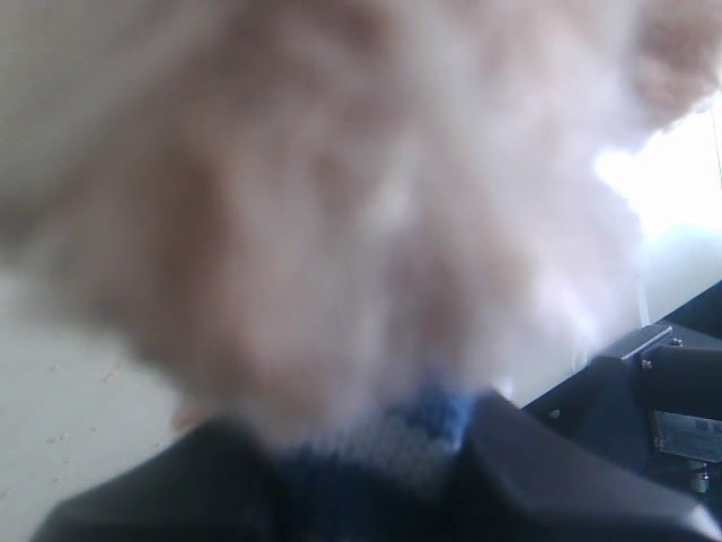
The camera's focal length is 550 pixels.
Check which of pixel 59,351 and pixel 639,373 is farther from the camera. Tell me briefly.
Pixel 639,373 is the more distant one.
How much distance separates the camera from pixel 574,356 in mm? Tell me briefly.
481 millimetres, roughly.
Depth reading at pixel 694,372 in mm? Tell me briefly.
I'd estimate 477 millimetres.
